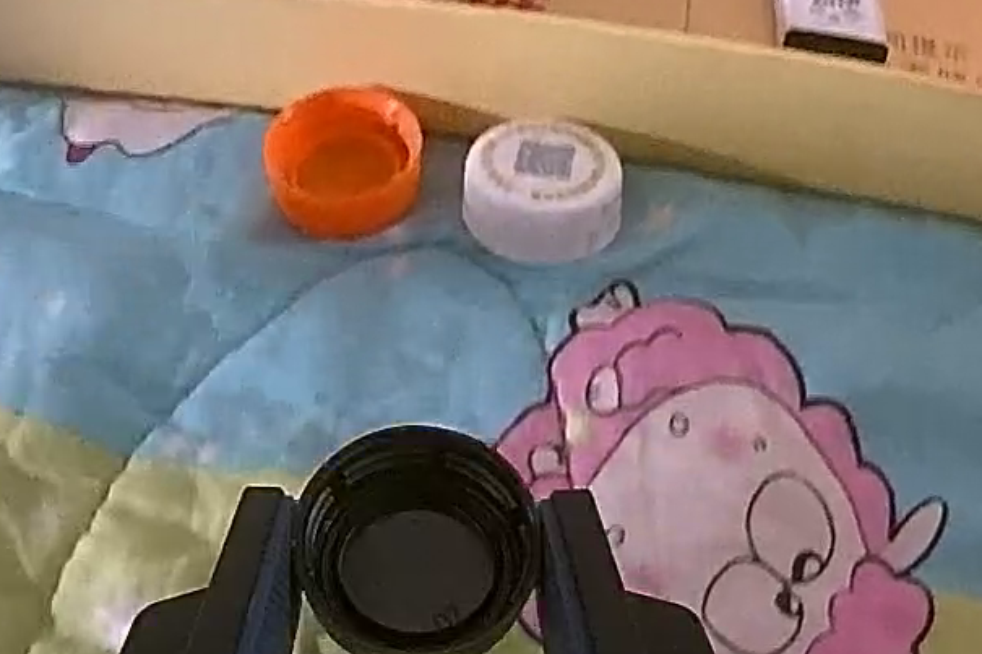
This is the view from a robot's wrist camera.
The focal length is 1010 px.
<question>Suppose the white cap seen at <538, 182> is pushed on its right side, camera view. Does it slide toward the orange cap seen at <340, 153>?</question>
<answer>yes</answer>
<question>Which direction, right or left, must x grow across the image so that the orange cap seen at <340, 153> gets a smaller x than the white cap seen at <538, 182>?</question>
<answer>right</answer>
